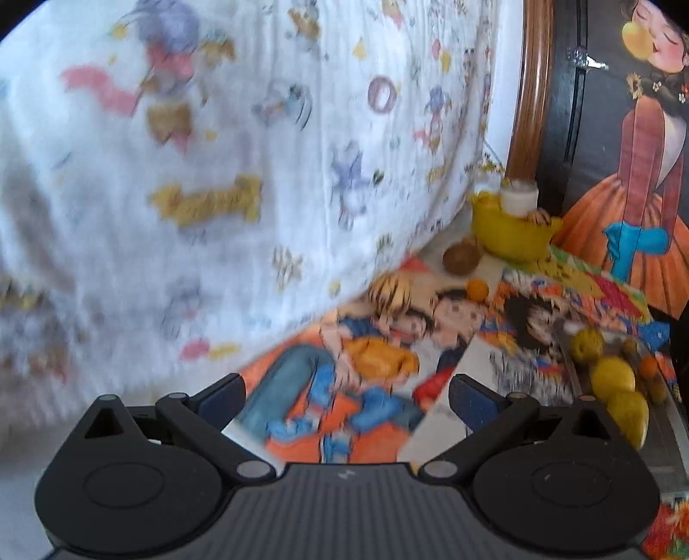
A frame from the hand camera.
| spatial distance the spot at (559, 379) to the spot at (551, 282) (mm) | 267 |
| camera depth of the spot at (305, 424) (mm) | 236 |
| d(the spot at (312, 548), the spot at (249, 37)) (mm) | 209 |
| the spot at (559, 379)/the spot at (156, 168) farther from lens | spot at (559, 379) |
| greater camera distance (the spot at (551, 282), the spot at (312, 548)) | spot at (551, 282) |
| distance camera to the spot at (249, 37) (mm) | 126 |
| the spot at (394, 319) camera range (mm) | 381 |
